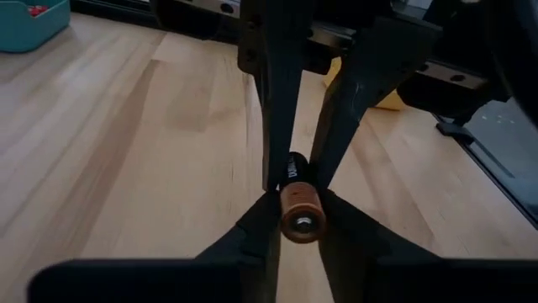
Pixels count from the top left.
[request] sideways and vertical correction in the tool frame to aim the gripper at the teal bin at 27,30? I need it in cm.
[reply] 29.9 cm to the left / 8.3 cm up
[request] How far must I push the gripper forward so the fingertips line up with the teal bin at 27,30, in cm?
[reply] 25.2 cm
